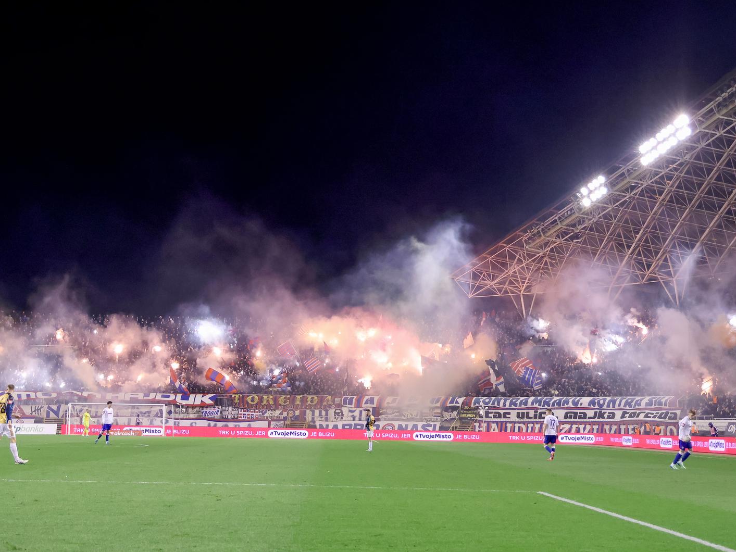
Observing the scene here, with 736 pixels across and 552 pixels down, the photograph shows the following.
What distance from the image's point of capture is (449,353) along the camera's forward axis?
6721 cm

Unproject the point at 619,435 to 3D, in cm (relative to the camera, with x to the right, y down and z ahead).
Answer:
(1650, 1050, 4282)

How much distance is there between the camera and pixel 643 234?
1890 inches

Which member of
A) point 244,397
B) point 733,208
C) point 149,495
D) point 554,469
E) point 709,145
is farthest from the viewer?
point 244,397

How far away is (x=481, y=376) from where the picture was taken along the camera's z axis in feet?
190

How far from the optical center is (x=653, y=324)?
58037 millimetres

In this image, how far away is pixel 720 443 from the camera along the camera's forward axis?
34.5m

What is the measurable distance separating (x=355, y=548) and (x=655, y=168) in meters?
37.9

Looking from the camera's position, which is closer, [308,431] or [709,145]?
[709,145]

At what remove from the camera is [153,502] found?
10.7 meters

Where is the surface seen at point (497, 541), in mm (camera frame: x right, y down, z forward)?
(1613, 3314, 8128)

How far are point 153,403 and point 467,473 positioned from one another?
43220mm

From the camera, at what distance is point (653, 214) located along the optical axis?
45026 mm

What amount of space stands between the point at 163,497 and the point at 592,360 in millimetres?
55580

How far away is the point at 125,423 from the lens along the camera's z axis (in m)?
51.4

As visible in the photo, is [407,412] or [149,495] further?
[407,412]

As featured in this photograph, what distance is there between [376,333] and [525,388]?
22.1 meters

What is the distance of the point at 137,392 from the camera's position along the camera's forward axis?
62308 millimetres

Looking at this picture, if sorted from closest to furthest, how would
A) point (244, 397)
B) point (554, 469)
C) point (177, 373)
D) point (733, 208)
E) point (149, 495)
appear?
point (149, 495) → point (554, 469) → point (733, 208) → point (244, 397) → point (177, 373)

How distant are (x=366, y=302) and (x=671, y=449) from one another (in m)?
42.9

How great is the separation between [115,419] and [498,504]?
4698 cm

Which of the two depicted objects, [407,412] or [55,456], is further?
[407,412]

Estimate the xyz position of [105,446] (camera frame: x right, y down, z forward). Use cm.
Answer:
(-1238, 805, 3065)
